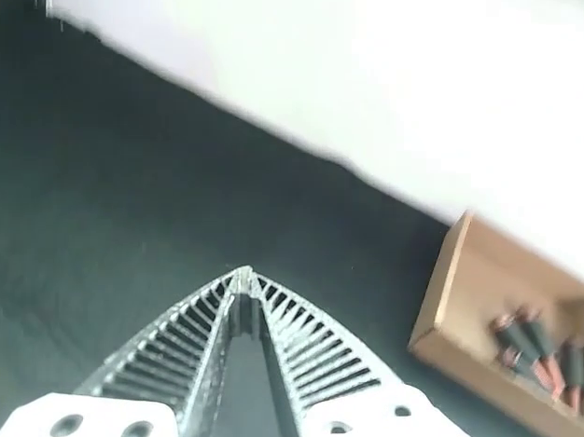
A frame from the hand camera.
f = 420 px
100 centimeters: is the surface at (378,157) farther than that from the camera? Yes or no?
no
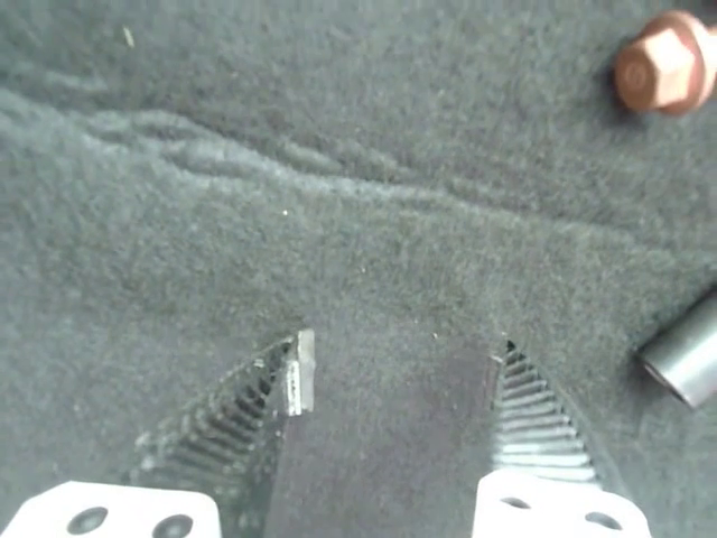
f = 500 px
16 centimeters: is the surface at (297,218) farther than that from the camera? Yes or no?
no
